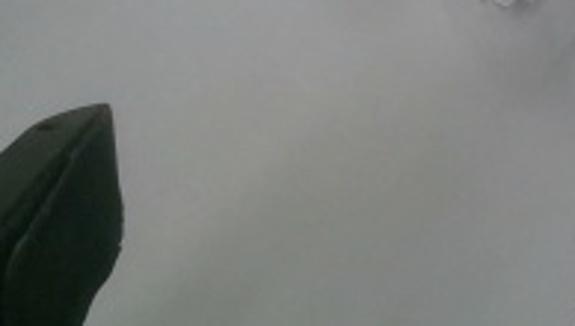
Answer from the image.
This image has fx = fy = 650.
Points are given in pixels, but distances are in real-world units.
[INFO] range point x=54, y=48 to point x=369, y=28: 14.3 cm
[INFO] range point x=211, y=256 to point x=34, y=312: 20.6 cm
[INFO] range point x=457, y=4 to point x=149, y=250: 19.1 cm
[INFO] point x=54, y=48 depth value: 26.2 cm
[INFO] point x=34, y=312 distance from lens: 7.0 cm
[INFO] point x=149, y=250 depth value: 26.7 cm
[INFO] front-most of point x=211, y=256, point x=457, y=4: point x=211, y=256
[INFO] distance from camera to point x=369, y=28: 30.5 cm
